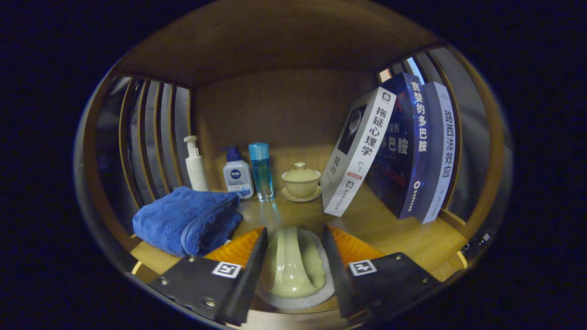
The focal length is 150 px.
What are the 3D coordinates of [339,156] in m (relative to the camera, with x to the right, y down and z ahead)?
(0.080, -0.033, 0.280)

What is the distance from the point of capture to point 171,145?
0.249m

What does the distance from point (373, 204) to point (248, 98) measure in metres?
0.402

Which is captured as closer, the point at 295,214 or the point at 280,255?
the point at 280,255

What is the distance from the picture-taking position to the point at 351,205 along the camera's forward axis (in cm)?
27.0

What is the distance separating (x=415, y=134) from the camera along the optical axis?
15.0cm

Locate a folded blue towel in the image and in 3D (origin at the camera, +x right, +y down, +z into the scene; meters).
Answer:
(188, 219), at (-0.133, 0.068, 0.138)

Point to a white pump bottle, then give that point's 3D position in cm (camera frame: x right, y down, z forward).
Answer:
[195,166], at (-22.7, -1.3, 28.0)

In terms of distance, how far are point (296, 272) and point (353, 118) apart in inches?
11.63

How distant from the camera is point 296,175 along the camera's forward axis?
285 millimetres

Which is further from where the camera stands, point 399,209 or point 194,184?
point 194,184

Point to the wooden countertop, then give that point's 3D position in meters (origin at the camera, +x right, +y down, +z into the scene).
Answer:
(403, 236), at (0.152, 0.107, 0.154)

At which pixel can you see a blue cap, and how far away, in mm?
[234,156], 301 mm

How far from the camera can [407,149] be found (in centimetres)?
17.3

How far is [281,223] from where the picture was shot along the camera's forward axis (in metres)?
0.231

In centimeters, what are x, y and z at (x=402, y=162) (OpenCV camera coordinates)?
(16.3, -1.5, 19.2)

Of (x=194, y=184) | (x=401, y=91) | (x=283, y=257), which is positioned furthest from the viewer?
(x=194, y=184)

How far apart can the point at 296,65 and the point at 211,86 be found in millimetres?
245

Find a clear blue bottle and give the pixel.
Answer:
(261, 172)

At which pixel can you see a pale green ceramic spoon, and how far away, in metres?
(294,268), 0.089 metres

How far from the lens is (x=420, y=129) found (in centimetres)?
14.6

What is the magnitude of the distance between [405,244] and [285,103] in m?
0.401

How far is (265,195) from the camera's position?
31.2cm
